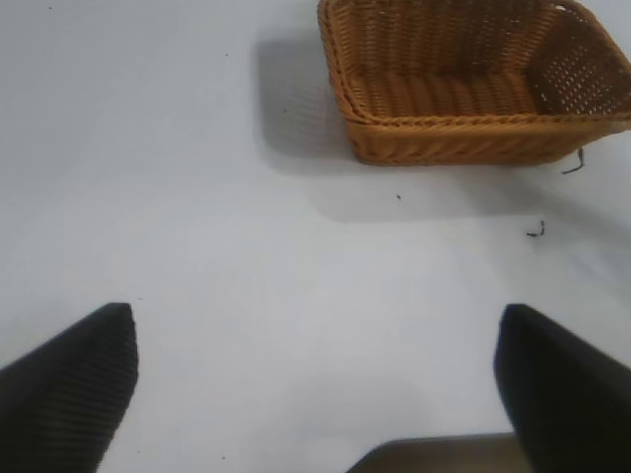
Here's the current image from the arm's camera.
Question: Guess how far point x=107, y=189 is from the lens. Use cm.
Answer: 39.8 cm

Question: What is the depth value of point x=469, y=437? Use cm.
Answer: 32.4 cm

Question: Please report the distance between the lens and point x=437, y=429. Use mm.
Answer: 325 mm

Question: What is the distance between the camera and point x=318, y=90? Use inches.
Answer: 19.2 in

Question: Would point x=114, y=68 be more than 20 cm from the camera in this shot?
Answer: yes

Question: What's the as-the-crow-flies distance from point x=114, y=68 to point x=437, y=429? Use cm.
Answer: 40.7 cm

